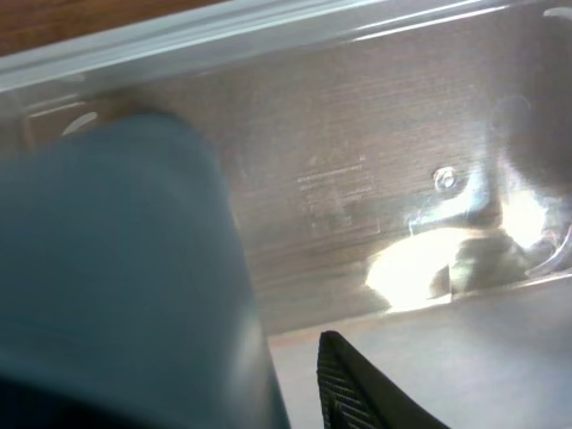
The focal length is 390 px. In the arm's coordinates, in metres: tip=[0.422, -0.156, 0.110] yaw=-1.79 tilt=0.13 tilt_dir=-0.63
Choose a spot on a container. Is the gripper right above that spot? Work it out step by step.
Container: at (406, 119)
Going straight down, the gripper lands at: (231, 206)
Gap right in the image ≈ 0.088 m
Gap up in the image ≈ 0.046 m
Image right, in the arm's axes = (cos(yaw), sin(yaw)) = (cos(-1.79), sin(-1.79)) = (-0.217, -0.976)
Image up, in the arm's axes = (-sin(yaw), cos(yaw)) = (0.976, -0.217)
Move = gap right × image right + gap up × image up = 0.088 × (-0.217, -0.976) + 0.046 × (0.976, -0.217) = (0.026, -0.096) m
Goal = tip + move = (0.422, -0.156) + (0.026, -0.096) = (0.448, -0.252) m
Distance to move = √(0.026² + (-0.096)²) = 0.099 m
Lined up (within 0.02 m)? 0.099 ≥ 0.02, so no
